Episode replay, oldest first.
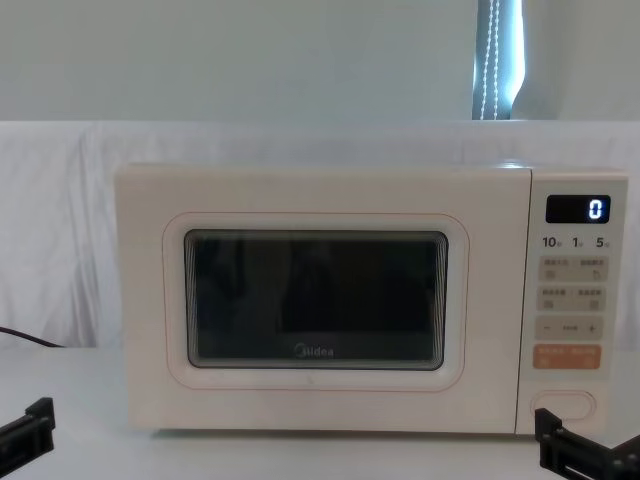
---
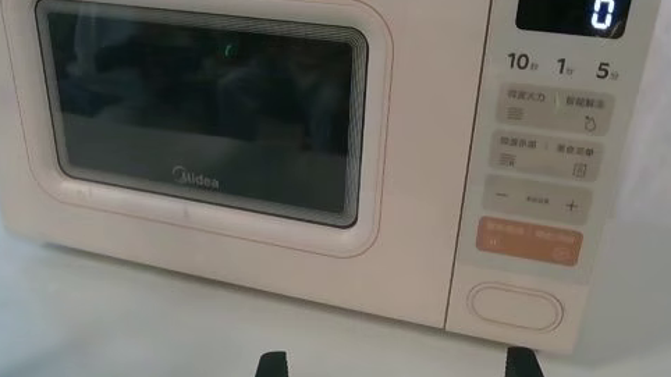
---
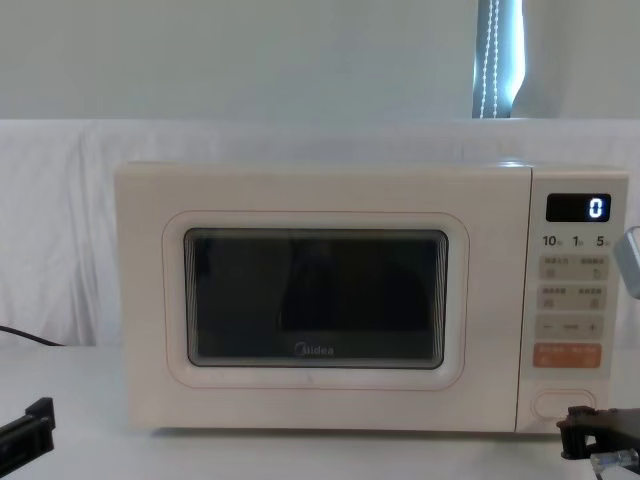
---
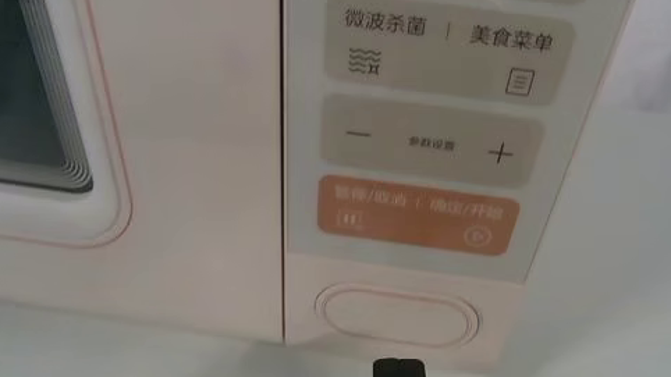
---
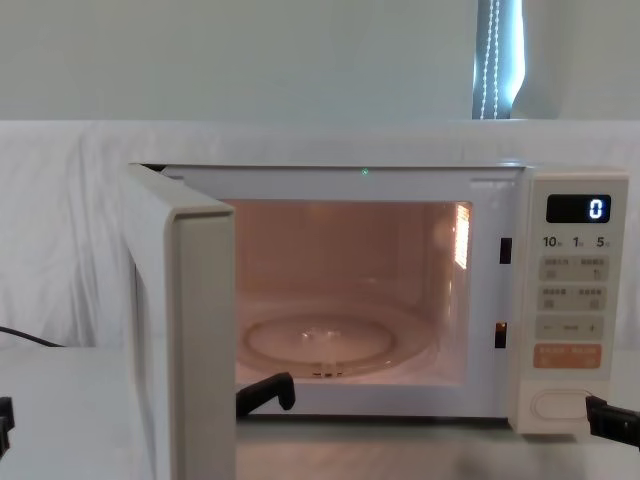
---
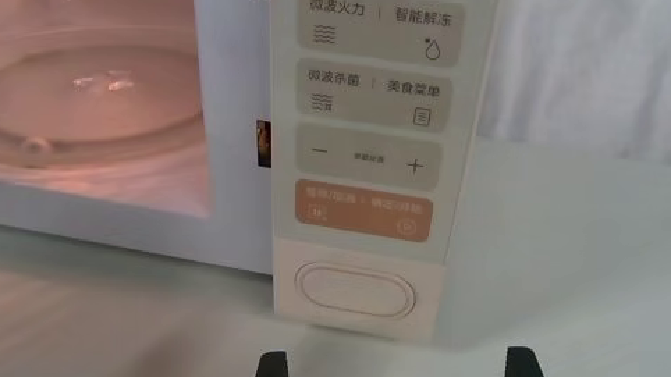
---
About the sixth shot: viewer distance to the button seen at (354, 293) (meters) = 0.263
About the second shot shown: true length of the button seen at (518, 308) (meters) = 0.059
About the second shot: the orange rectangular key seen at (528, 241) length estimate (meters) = 0.059
